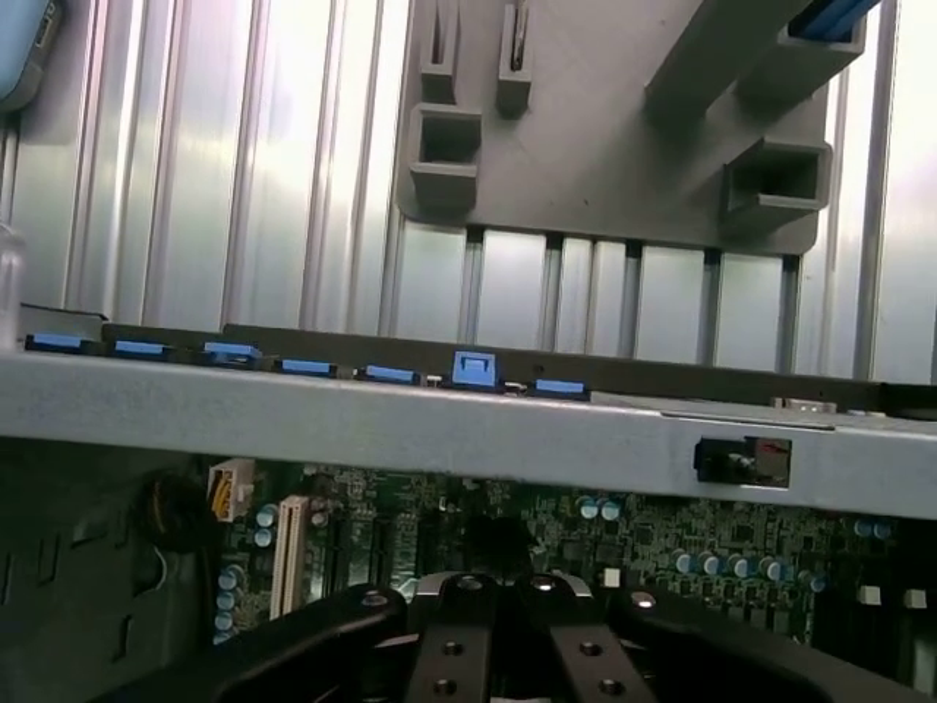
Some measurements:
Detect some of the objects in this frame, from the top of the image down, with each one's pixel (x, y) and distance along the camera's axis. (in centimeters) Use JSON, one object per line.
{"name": "gray plastic tool holder", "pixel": [794, 69], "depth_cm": 25.8}
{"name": "gray plastic tool holder", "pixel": [615, 119], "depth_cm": 28.3}
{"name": "gray plastic tool holder", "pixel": [772, 185], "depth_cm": 26.8}
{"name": "green circuit board", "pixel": [757, 564], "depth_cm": 26.2}

